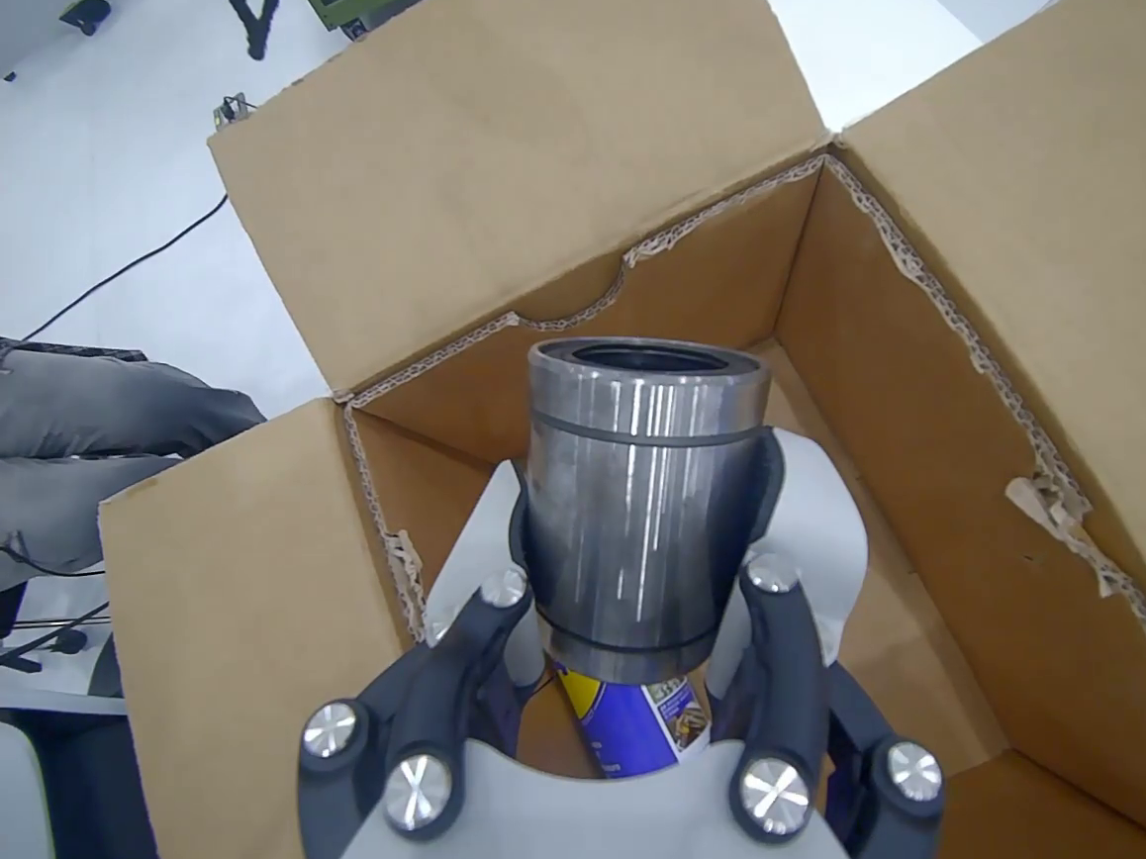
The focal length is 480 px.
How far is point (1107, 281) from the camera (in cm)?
13.7
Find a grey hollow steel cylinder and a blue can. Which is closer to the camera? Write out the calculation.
Grey hollow steel cylinder: pixel (639, 479), depth ≈ 8.4 cm
Blue can: pixel (622, 715), depth ≈ 23.6 cm
Compare the depths: 8.4 < 23.6
Answer: grey hollow steel cylinder
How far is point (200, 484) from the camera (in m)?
0.19
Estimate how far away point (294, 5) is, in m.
1.48
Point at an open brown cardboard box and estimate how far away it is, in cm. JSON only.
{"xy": [475, 132], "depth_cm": 19.5}
